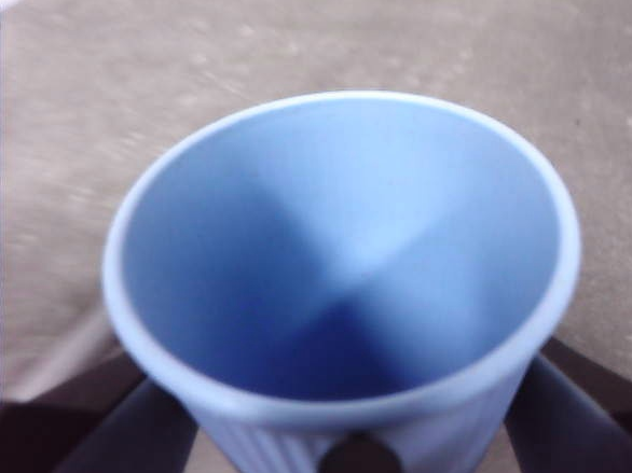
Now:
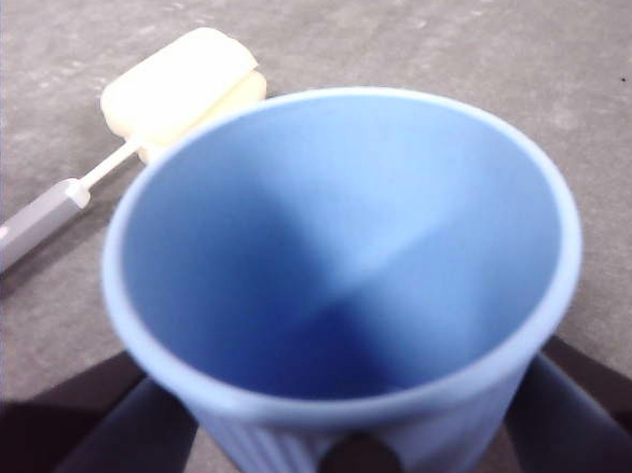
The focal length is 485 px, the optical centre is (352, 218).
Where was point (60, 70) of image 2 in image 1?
[126, 143]
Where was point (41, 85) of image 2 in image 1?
[114, 157]
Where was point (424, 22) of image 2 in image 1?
[417, 80]
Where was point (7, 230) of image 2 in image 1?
hidden
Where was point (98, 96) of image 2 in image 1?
hidden
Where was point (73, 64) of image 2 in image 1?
[136, 136]
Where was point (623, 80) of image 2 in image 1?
[577, 123]
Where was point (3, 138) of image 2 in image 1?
[97, 205]
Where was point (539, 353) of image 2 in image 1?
on the gripper
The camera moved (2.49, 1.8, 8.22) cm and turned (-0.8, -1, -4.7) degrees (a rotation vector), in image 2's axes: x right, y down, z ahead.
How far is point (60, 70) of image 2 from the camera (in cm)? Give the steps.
Same point in image 1: (126, 143)
Lens distortion: small
With the camera's turn undone = (126, 143) rotated by (0.8, 1, 4.7) degrees = (143, 119)
Shift in x = 143 - 60 = 83 px
Pixels from centre = 143 - 352 = -209 px
Depth = (focal length × move right - pixels from centre × move ahead) / shift = (485 × 2.49 - (-209) × 8.22) / 83 = (1207.65 - (-1717.98)) / 83 = 2925.63 / 83 = 35.2 cm
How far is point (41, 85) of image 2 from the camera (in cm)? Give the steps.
Same point in image 1: (114, 157)
Lens distortion: small
With the camera's turn undone = (114, 157) rotated by (0.8, 1, 4.7) degrees = (130, 132)
Shift in x = 130 - 41 = 89 px
Pixels from centre = 130 - 352 = -222 px
Depth = (focal length × move right - pixels from centre × move ahead) / shift = (485 × 2.49 - (-222) × 8.22) / 89 = (1207.65 - (-1824.84)) / 89 = 3032.49 / 89 = 34.1 cm
